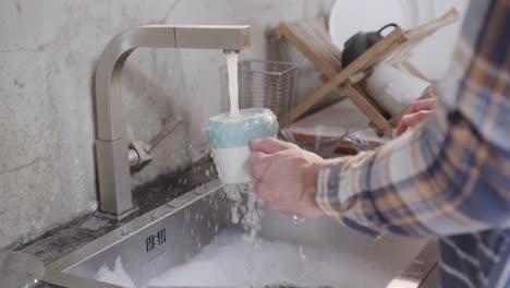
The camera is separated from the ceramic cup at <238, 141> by 1.25m.
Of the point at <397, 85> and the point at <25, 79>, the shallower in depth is the point at <25, 79>.
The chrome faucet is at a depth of 1.49m.
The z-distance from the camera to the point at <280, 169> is 1.13m.
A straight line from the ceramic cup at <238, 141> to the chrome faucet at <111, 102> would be 0.31m long.
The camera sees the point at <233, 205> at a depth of 1.71m.
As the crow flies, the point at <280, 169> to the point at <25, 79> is 0.46m.
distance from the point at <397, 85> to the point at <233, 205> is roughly 0.48m
